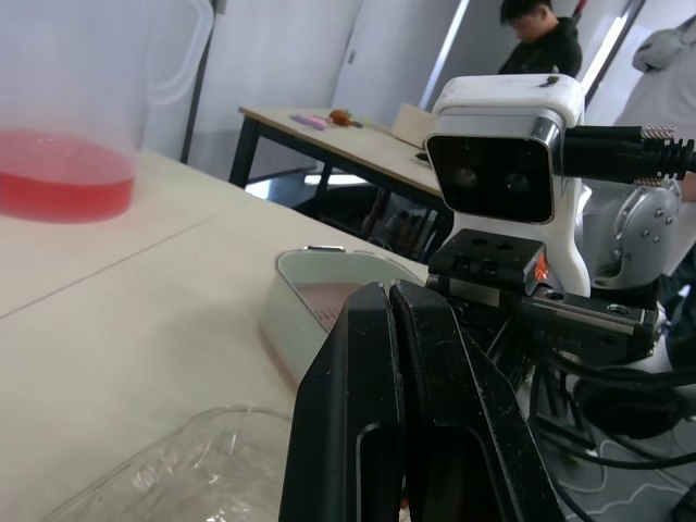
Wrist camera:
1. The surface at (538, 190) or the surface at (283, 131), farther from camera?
surface at (283, 131)
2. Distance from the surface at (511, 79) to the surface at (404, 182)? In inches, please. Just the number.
42.1
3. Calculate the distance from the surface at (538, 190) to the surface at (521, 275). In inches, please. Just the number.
1.1
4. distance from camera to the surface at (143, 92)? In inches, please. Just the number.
17.7
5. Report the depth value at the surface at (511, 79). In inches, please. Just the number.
5.2
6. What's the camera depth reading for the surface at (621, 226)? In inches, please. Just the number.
9.0
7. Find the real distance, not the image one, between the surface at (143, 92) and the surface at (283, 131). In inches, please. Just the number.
31.9
